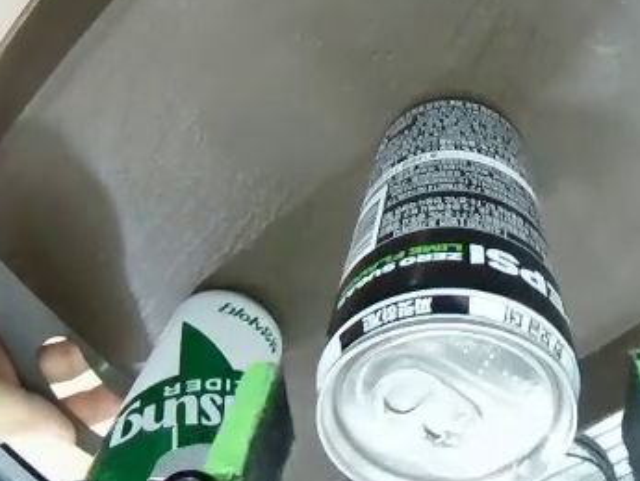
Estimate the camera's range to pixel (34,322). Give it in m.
0.347
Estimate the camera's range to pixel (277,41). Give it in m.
0.265
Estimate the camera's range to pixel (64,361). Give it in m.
0.336
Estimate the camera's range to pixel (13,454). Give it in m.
2.151
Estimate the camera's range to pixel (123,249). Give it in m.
0.327
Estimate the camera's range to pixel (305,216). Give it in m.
0.302
